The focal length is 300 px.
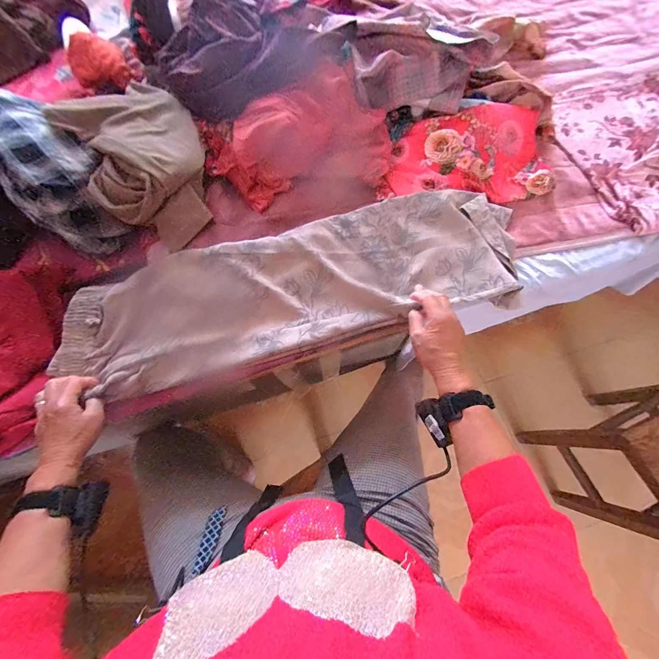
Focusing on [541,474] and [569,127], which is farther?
[541,474]

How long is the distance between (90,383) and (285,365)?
0.303 m

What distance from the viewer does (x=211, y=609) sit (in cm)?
27.0

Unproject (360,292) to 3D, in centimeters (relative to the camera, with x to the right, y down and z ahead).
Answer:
(5.6, -6.5, 53.7)

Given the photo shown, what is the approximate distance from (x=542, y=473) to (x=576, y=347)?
544 millimetres

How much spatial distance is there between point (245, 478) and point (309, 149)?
3.197 feet

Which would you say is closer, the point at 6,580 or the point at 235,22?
the point at 6,580

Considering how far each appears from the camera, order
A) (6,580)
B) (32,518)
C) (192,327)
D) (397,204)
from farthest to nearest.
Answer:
1. (397,204)
2. (192,327)
3. (32,518)
4. (6,580)

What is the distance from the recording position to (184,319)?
51.9 cm

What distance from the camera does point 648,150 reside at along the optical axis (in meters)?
0.625

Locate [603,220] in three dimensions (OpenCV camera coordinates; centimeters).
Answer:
(52.6, -20.8, 57.7)

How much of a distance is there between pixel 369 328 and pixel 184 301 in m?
0.325

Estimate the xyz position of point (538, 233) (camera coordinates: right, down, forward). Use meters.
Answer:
(0.402, -0.185, 0.577)

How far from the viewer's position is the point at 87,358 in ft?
1.632

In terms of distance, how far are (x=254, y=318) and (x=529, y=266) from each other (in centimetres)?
51.3

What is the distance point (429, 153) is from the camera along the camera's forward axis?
600 mm

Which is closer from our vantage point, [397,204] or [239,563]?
[239,563]

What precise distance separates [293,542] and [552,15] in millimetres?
1353

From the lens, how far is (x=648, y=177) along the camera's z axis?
609 mm

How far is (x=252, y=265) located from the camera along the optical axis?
536 millimetres

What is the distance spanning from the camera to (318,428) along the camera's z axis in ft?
3.413

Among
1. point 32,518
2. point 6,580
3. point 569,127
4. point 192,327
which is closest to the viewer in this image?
point 6,580

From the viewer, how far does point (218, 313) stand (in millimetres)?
521
